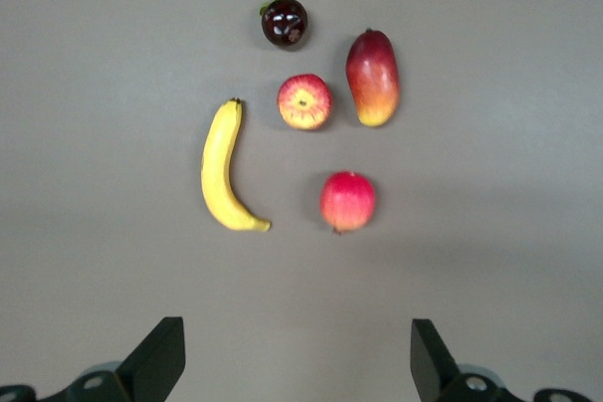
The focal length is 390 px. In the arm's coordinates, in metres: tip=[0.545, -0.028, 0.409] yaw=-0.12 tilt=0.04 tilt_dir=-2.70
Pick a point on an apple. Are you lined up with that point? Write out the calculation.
Apple: pixel (303, 100)
Going straight down, the gripper lands at: (322, 211)
Offset right in the image ~ -0.020 m
Offset up in the image ~ 0.145 m
Image right, in the arm's axes = (cos(yaw), sin(yaw)) = (cos(-0.12), sin(-0.12)) = (0.993, -0.120)
Image up, in the arm's axes = (-sin(yaw), cos(yaw)) = (0.120, 0.993)
Move = offset right * image right + offset up * image up = -0.020 * (0.993, -0.120) + 0.145 * (0.120, 0.993) = (-0.002, 0.146) m
Target = tip + move = (0.545, -0.028) + (-0.002, 0.146) = (0.543, 0.118) m
Length of the move = sqrt((-0.002)**2 + 0.146**2) = 0.146 m
Lined up (within 0.02 m)? 0.146 >= 0.02, so no
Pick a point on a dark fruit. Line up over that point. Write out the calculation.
Dark fruit: pixel (284, 17)
Going straight down, the gripper lands at: (322, 211)
Offset right in the image ~ -0.044 m
Offset up in the image ~ 0.249 m
Image right, in the arm's axes = (cos(yaw), sin(yaw)) = (cos(-0.12), sin(-0.12)) = (0.993, -0.120)
Image up, in the arm's axes = (-sin(yaw), cos(yaw)) = (0.120, 0.993)
Move = offset right * image right + offset up * image up = -0.044 * (0.993, -0.120) + 0.249 * (0.120, 0.993) = (-0.014, 0.253) m
Target = tip + move = (0.545, -0.028) + (-0.014, 0.253) = (0.531, 0.225) m
Length of the move = sqrt((-0.014)**2 + 0.253**2) = 0.253 m
Lined up before the move (within 0.02 m)? 0.253 >= 0.02, so no
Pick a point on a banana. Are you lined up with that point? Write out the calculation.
Banana: pixel (229, 211)
Going straight down, the gripper lands at: (322, 211)
Offset right in the image ~ -0.133 m
Offset up in the image ~ -0.002 m
Image right, in the arm's axes = (cos(yaw), sin(yaw)) = (cos(-0.12), sin(-0.12)) = (0.993, -0.120)
Image up, in the arm's axes = (-sin(yaw), cos(yaw)) = (0.120, 0.993)
Move = offset right * image right + offset up * image up = -0.133 * (0.993, -0.120) + (-0.002) * (0.120, 0.993) = (-0.132, 0.014) m
Target = tip + move = (0.545, -0.028) + (-0.132, 0.014) = (0.413, -0.014) m
Length of the move = sqrt((-0.132)**2 + 0.014**2) = 0.133 m
Lined up (within 0.02 m)? 0.133 >= 0.02, so no
